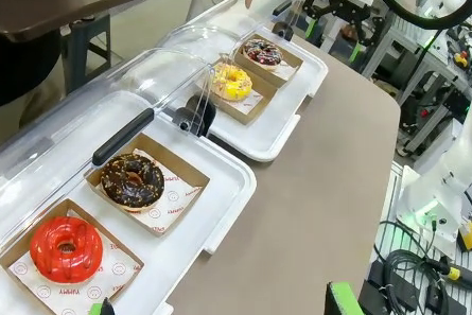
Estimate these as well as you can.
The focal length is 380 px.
Is the red-glazed donut seen at (65,250) too wide for gripper fingers that max out at 5 cm?
Yes.
Say whether the red-glazed donut seen at (65,250) appears up or down from the chocolate donut seen at (134,182) in the image.
Down.
